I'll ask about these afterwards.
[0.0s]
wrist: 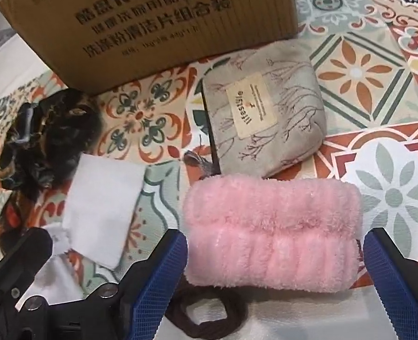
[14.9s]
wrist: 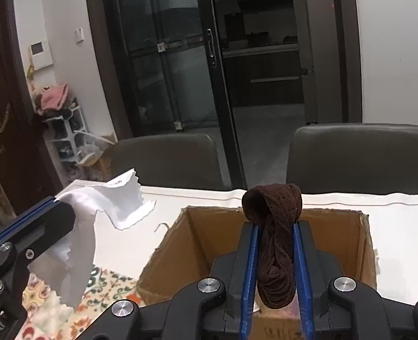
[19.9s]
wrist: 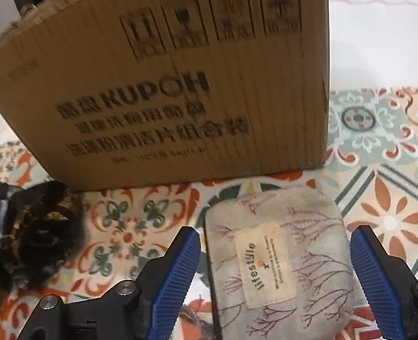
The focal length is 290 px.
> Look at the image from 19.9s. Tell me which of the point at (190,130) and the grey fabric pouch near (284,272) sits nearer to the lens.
The grey fabric pouch near (284,272)
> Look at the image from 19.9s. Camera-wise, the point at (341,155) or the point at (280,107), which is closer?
The point at (280,107)
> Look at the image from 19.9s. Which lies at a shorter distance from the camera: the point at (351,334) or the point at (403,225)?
The point at (351,334)
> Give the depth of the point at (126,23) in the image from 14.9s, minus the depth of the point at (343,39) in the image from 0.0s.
141.7 cm
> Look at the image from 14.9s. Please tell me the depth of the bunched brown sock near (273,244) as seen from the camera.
Approximately 11.6 cm
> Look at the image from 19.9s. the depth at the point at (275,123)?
Approximately 15.8 cm
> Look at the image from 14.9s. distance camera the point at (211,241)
Approximately 39.9 cm
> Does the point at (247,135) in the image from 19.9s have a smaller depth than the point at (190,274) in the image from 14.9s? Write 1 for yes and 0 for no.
1
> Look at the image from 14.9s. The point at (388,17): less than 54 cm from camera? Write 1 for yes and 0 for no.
0
